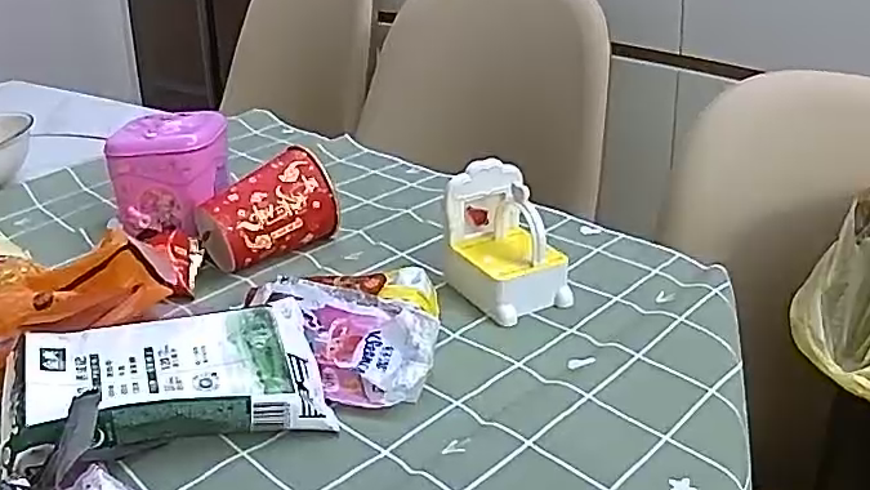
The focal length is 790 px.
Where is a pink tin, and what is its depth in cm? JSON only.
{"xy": [164, 159], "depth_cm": 52.2}
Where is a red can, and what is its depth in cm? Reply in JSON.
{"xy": [273, 210], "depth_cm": 52.4}
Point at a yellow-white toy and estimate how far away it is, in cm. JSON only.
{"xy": [505, 249], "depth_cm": 49.2}
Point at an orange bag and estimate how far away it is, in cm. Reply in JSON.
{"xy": [41, 313], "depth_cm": 38.7}
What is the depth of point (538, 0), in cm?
107.3
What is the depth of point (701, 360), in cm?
42.2
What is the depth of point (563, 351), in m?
0.440
